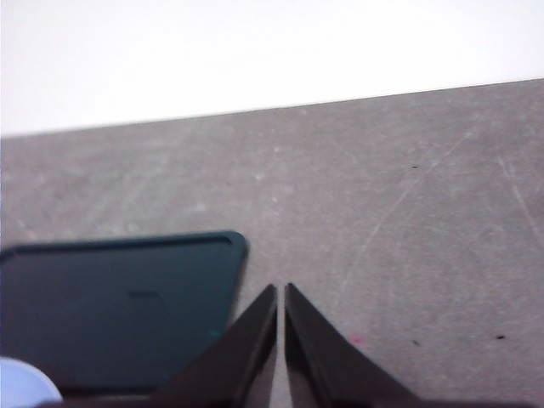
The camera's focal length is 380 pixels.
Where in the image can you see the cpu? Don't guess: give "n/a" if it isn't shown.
n/a

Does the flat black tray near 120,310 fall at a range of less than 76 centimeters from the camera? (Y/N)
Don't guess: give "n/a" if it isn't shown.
Y

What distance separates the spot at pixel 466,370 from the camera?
23.3 centimeters, roughly.

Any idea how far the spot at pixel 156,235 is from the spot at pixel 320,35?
Roughly 45.6 centimeters.

